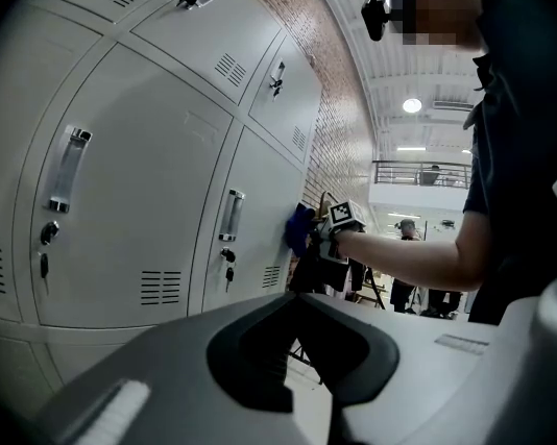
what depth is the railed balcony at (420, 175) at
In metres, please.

3.332 meters

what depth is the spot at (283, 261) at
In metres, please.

0.492 meters

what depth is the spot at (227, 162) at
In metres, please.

0.304 meters

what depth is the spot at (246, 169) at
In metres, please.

0.342 meters

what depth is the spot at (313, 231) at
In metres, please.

0.459 meters

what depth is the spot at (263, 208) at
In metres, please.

0.399 meters

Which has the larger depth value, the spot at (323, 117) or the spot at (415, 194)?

the spot at (415, 194)

